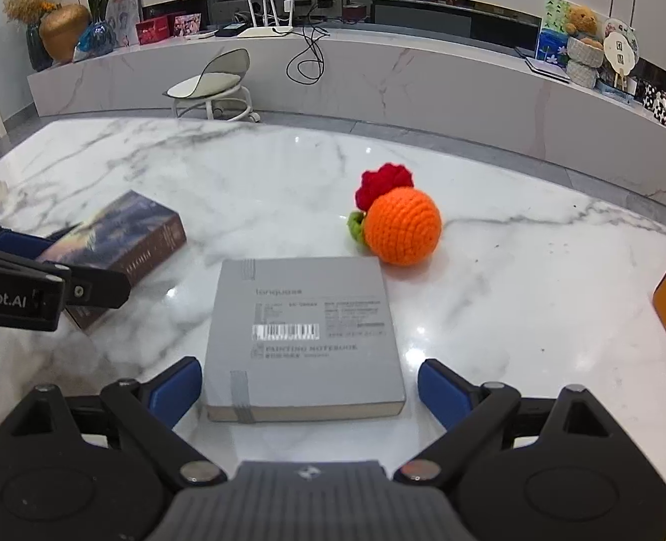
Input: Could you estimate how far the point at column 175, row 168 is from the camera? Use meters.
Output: 0.296 meters.
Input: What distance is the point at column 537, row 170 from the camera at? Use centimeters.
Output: 112.6 centimeters.
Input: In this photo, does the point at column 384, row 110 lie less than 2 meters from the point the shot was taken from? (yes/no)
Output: Yes.
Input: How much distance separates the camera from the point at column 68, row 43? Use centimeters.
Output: 138.6 centimeters.
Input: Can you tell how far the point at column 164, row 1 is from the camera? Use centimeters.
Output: 135.1 centimeters.
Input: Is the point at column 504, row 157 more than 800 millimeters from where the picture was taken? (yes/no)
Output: Yes.
